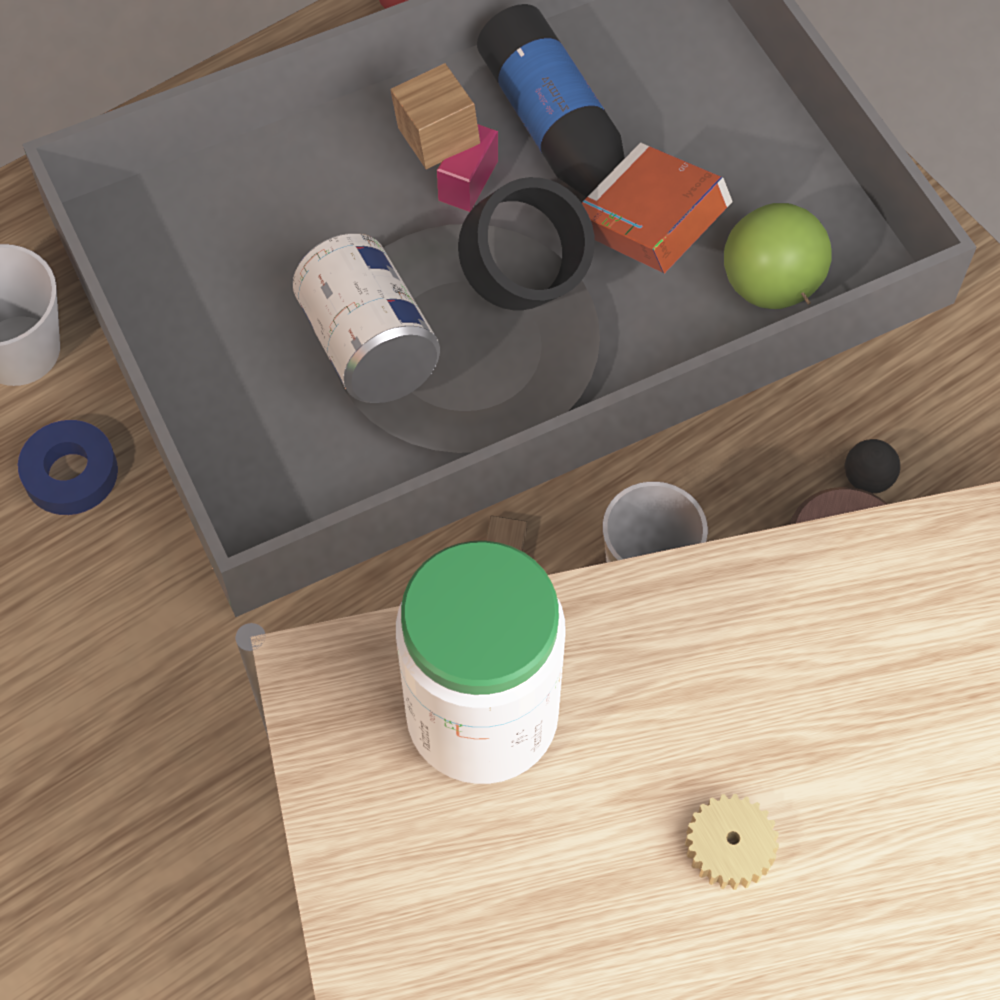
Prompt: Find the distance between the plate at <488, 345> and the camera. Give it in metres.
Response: 1.39

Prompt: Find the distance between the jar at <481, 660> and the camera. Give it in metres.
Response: 0.80

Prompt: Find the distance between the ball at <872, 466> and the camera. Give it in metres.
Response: 1.31

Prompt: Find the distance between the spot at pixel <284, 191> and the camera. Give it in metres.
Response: 1.46

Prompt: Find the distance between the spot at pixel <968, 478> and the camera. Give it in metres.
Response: 1.34

